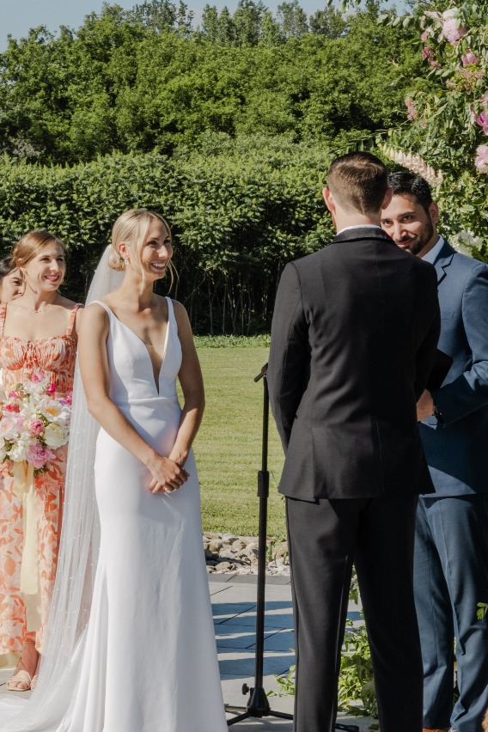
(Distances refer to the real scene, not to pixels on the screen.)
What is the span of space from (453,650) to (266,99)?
50634 mm

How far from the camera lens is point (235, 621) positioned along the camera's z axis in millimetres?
8626

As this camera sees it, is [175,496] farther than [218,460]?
No

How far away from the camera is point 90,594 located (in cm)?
627

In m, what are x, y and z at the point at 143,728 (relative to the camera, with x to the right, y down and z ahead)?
(-0.39, 1.42, 5.92)

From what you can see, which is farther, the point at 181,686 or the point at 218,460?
the point at 218,460

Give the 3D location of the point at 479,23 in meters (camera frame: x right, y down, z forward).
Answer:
(0.92, -1.34, 5.94)

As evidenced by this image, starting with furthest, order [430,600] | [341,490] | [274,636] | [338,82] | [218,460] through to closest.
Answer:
[338,82]
[218,460]
[274,636]
[430,600]
[341,490]

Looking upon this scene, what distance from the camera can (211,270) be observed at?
30959mm

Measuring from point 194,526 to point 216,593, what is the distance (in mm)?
3492

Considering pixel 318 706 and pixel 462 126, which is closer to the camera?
pixel 318 706

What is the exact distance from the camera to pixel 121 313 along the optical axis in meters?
6.02

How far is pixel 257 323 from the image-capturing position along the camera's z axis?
3181 cm

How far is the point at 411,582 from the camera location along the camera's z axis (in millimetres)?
5137

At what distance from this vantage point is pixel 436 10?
6152mm

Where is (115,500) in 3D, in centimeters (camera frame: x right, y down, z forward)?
(-50, 53, 594)

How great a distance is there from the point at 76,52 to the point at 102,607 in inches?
2318

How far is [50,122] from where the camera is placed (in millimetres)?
61100

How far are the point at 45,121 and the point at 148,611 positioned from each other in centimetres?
5701

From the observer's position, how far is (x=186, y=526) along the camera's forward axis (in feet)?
19.7

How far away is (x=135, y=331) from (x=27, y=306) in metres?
1.40

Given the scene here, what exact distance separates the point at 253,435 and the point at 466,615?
481 inches

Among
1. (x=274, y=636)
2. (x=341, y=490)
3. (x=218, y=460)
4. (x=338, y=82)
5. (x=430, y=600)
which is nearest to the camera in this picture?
(x=341, y=490)
